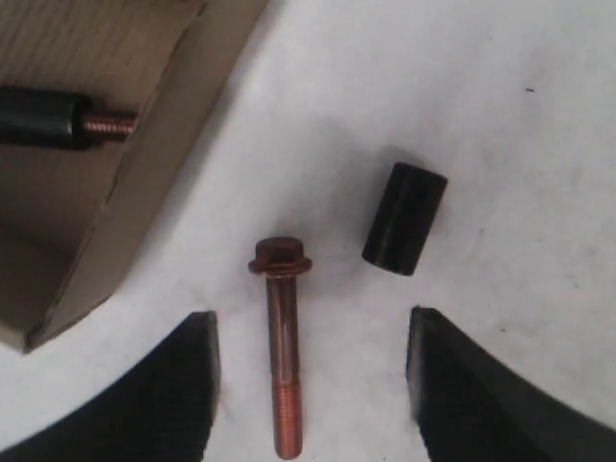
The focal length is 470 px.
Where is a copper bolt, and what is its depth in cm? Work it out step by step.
Pixel: (282, 346)
Endpoints: (272, 417), (281, 236)
Apparent size = sqrt((281 - 272)**2 + (417 - 236)**2) = 181 px
Physical size ~ 6.0 cm
Distance = focal length * physical size / apparent size = 470 * 6.0 / 181 = 15.6 cm
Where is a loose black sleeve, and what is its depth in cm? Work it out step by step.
Pixel: (404, 218)
Endpoints: (385, 269), (422, 169)
Apparent size = sqrt((422 - 385)**2 + (269 - 169)**2) = 107 px
Physical size ~ 3.2 cm
Distance = focal length * physical size / apparent size = 470 * 3.2 / 107 = 14.1 cm
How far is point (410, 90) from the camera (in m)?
0.149
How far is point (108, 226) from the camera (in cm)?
11.5
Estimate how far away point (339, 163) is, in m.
0.150
